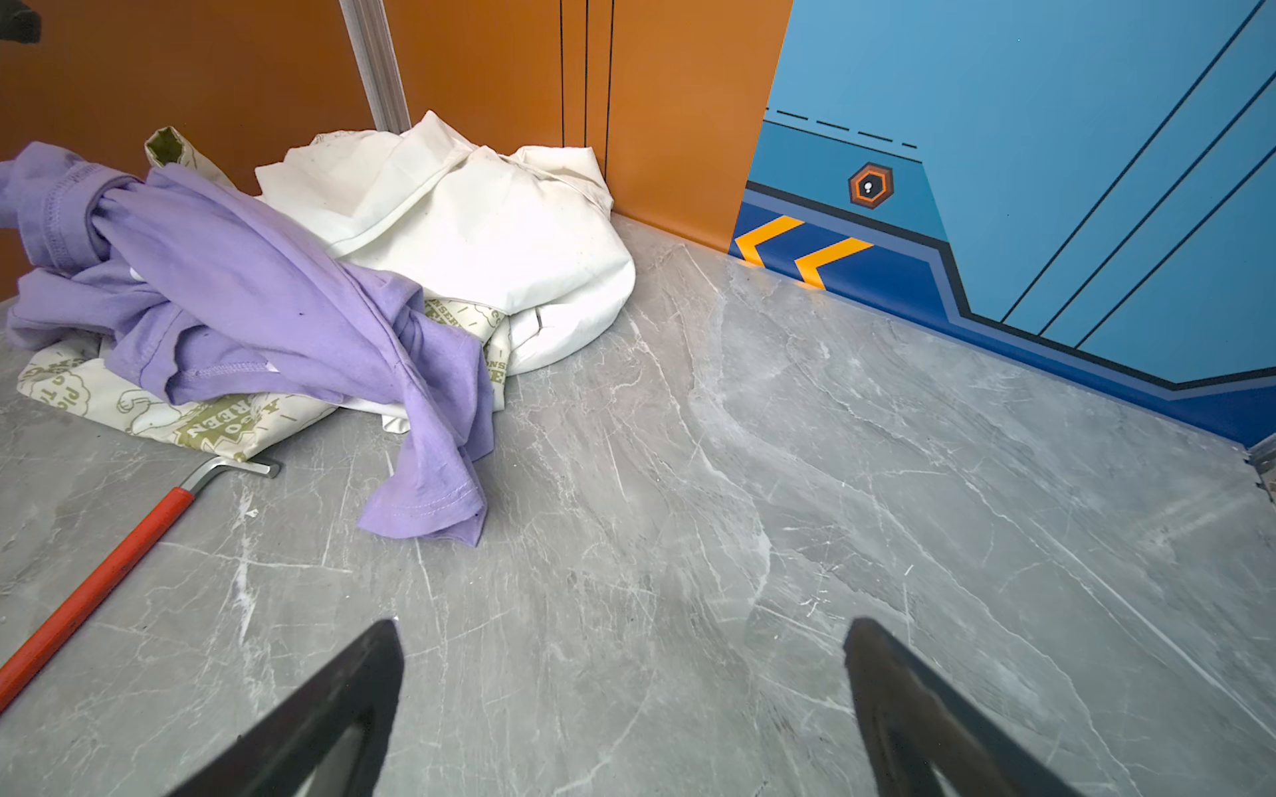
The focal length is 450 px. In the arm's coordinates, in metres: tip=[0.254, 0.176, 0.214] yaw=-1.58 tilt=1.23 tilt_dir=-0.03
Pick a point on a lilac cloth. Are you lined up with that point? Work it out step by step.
Lilac cloth: pixel (250, 313)
Spot straight below the gripper: (596, 762)
Offset right in the picture ≈ -0.241 m
Offset up in the picture ≈ 0.212 m
Picture right, in the arm's axes = (cos(yaw), sin(yaw)) = (cos(-1.58), sin(-1.58)) = (-0.009, -1.000)
Picture up, in the arm's axes = (-sin(yaw), cos(yaw)) = (1.000, -0.009)
Move = offset right * picture right + offset up * picture up = -0.241 * (-0.009, -1.000) + 0.212 * (1.000, -0.009) = (0.214, 0.239) m
Target = tip + move = (0.254, 0.176) + (0.214, 0.239) = (0.468, 0.415) m
Length of the move = sqrt(0.214^2 + 0.239^2) = 0.321 m
Lined up (within 0.02 m)? 0.321 >= 0.02, so no
